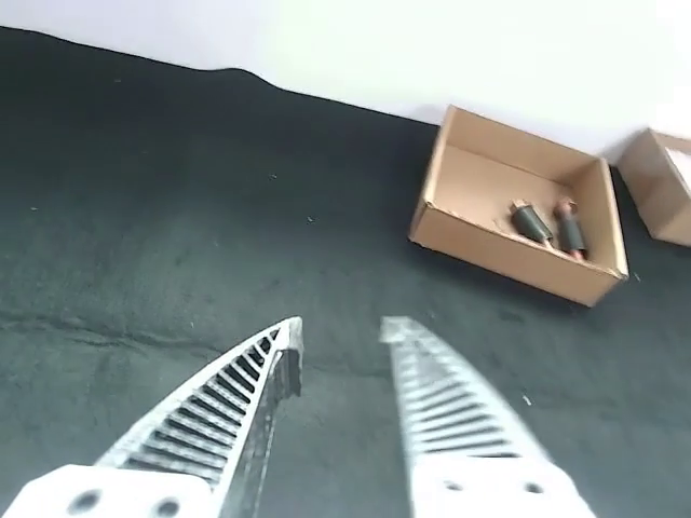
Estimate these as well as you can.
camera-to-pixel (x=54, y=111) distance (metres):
0.374
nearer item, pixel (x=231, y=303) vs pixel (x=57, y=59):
pixel (x=231, y=303)
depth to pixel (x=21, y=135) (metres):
0.350
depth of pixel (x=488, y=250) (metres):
0.362
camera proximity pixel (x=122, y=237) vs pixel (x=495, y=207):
pixel (x=122, y=237)
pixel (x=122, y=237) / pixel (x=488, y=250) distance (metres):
0.253
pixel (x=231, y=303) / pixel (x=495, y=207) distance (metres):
0.252
